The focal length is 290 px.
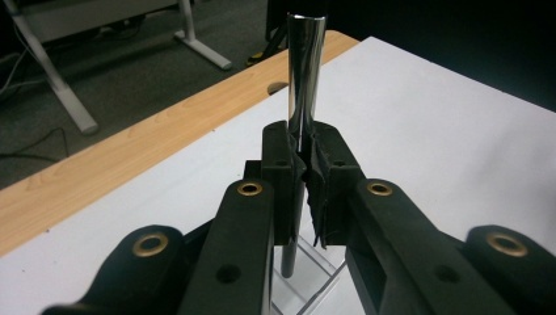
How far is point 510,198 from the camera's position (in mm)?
329

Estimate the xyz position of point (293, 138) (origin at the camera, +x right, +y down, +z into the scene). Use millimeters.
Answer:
(5, -7, 105)

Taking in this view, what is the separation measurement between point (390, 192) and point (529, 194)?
0.37 metres

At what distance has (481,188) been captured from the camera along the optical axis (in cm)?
33.7

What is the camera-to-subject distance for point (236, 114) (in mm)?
421

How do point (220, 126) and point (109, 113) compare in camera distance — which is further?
point (109, 113)

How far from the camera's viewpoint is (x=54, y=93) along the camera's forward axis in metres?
1.42

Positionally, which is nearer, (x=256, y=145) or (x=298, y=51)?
(x=298, y=51)

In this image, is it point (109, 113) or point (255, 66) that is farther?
point (109, 113)

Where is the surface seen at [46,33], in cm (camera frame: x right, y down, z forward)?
(-99.1, -53.2, 120.9)

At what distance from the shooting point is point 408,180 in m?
0.34

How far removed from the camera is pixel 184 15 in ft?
5.24

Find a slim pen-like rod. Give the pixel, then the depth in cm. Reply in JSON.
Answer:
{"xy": [302, 79], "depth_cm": 9.2}

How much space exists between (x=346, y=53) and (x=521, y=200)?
0.35 metres

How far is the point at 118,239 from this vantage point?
26.8cm

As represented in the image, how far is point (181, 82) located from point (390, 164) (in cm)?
139.9

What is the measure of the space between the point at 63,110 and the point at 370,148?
1.51m

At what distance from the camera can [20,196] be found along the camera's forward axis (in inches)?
12.15
